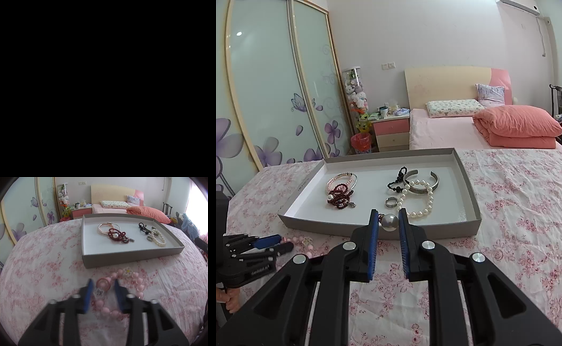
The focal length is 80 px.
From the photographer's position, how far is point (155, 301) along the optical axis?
6.4cm

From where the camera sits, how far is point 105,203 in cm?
140.7

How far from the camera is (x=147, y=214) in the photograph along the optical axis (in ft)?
2.928

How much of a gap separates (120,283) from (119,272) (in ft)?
0.072

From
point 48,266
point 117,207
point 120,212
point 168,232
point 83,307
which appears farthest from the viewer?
point 117,207

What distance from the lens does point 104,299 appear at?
0.367ft

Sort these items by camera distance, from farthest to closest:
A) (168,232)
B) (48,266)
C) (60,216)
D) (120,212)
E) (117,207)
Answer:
(60,216), (117,207), (120,212), (168,232), (48,266)

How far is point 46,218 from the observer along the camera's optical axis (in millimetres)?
1017

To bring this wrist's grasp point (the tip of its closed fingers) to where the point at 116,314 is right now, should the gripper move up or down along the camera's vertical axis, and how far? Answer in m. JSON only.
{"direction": "down", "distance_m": 0.042}

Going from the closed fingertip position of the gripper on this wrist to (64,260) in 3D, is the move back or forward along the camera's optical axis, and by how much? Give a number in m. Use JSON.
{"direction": "forward", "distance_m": 0.026}

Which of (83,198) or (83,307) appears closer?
(83,307)

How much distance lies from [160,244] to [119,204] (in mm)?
1712

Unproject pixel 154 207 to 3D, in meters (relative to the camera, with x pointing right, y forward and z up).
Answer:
(1.725, 1.841, 1.873)

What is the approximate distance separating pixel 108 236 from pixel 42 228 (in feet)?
1.067

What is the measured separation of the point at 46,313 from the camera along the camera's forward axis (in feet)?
0.156

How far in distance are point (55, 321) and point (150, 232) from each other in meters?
0.320

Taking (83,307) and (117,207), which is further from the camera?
(117,207)

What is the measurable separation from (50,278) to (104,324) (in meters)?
0.124

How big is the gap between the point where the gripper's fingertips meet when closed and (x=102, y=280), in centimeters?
1.4

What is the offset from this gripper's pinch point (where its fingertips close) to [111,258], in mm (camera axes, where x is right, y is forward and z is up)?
(14, 2, 41)

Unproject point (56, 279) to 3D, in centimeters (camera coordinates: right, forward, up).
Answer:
(-8.9, 12.8, -3.3)

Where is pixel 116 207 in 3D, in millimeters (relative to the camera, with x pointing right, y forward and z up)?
(266, 1402, 1157)

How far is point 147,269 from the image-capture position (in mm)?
148

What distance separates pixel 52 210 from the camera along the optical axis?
119.9 centimetres

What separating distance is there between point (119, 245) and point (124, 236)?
1.37 inches

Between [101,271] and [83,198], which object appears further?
[83,198]

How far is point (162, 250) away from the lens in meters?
0.143
